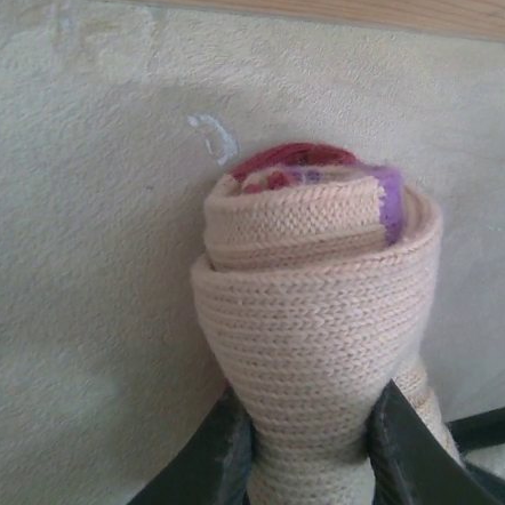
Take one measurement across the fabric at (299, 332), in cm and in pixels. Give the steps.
Actual span ≈ 3.8 cm
Edges: (209, 339), (425, 324)
Span in pixels = √((425 - 209)² + (339 - 324)²) = 217 px
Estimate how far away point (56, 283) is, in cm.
9.0
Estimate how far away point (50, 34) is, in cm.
9.2
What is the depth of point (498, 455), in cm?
18.7
